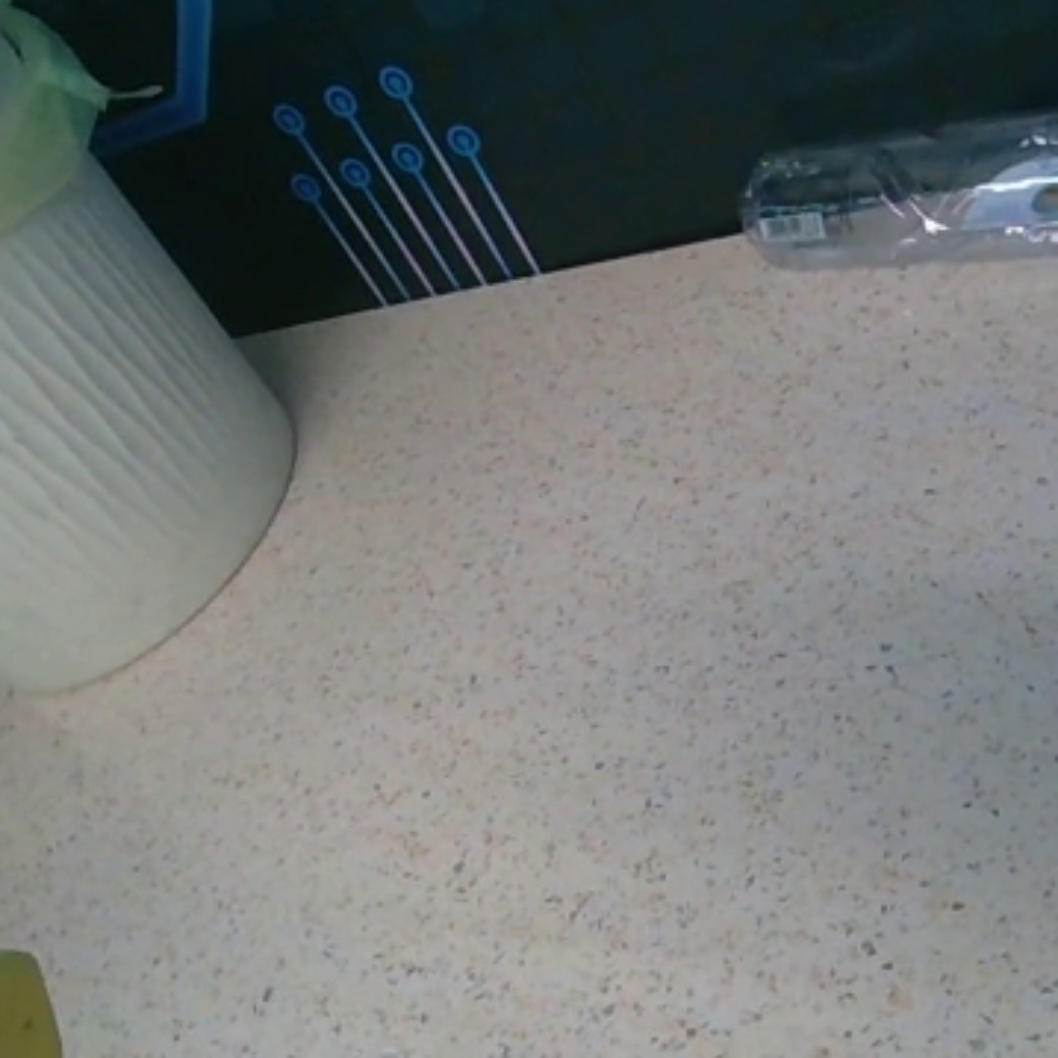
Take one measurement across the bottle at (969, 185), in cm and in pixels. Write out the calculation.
Real size: about 5.2 cm
Edge pixels: (964, 126), (977, 255)
Apparent size = sqrt((977 - 964)^2 + (255 - 126)^2) = 130 px
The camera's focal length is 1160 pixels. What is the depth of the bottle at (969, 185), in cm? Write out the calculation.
Distance from the camera = focal length * real size / apparent size = 1160 * 5.2 / 130 = 46.4 cm
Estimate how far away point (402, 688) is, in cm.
48.9
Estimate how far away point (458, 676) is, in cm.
47.9
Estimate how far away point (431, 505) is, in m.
0.557
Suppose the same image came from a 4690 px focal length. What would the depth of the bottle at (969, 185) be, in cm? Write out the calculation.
Distance from the camera = focal length * real size / apparent size = 4690 * 5.2 / 130 = 187.6 cm
